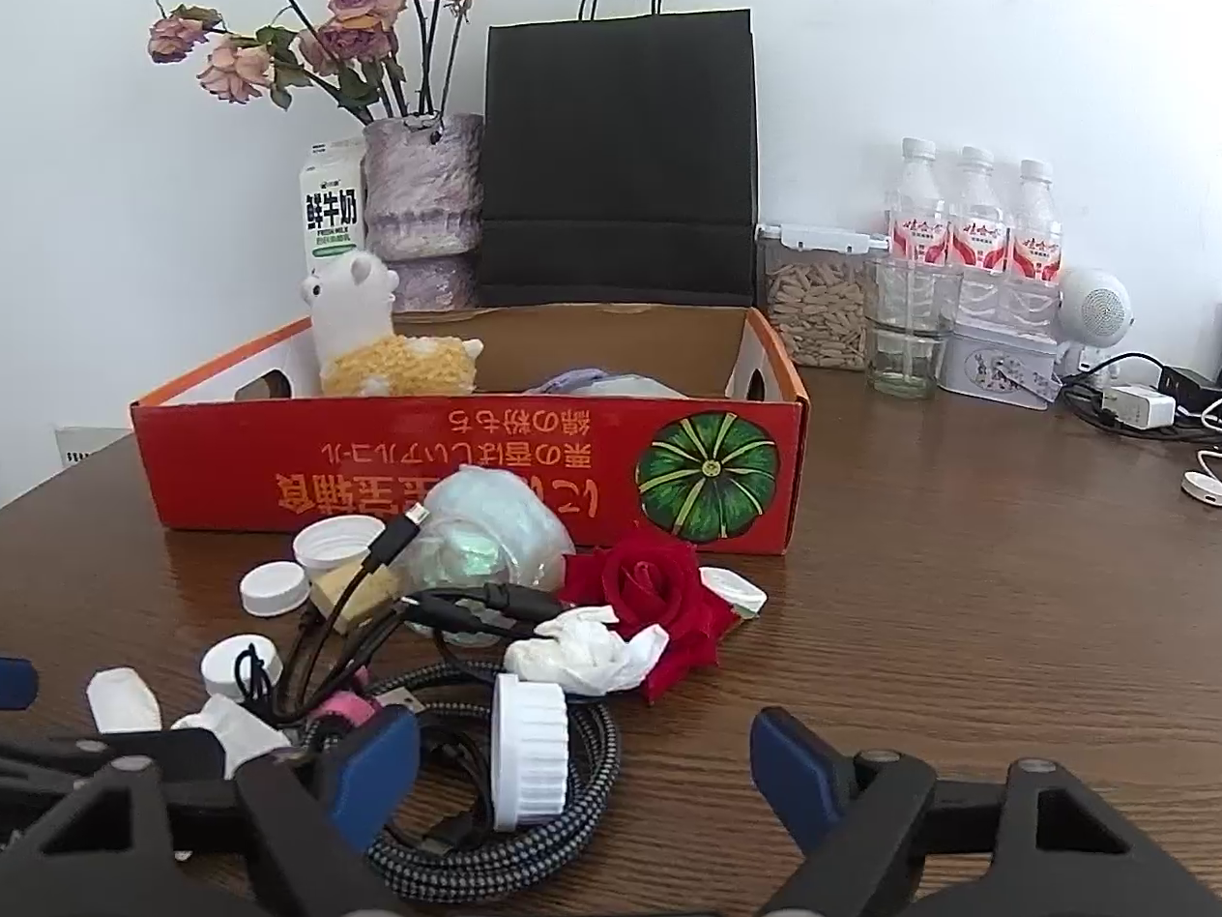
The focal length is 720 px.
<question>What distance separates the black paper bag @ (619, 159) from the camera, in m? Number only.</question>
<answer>0.572</answer>
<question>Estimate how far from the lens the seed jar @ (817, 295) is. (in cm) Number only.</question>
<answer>58.0</answer>
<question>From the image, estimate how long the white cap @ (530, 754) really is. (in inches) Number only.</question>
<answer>1.4</answer>
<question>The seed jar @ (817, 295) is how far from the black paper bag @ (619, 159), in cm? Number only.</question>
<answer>21.3</answer>
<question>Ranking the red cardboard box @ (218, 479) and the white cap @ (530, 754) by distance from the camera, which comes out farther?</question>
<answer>red cardboard box</answer>
